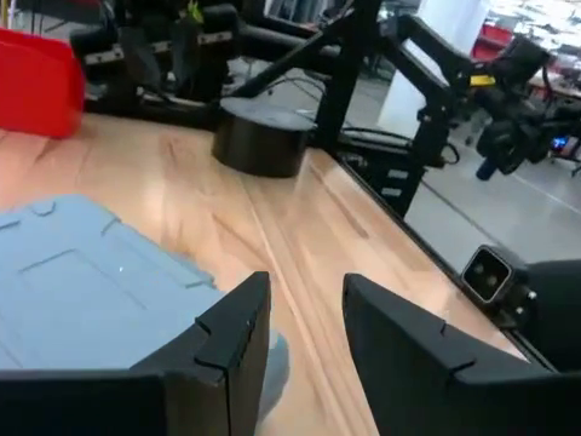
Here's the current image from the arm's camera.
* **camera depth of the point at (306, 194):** 53.1cm
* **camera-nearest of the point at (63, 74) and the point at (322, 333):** the point at (322, 333)
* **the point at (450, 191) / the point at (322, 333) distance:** 323.3cm
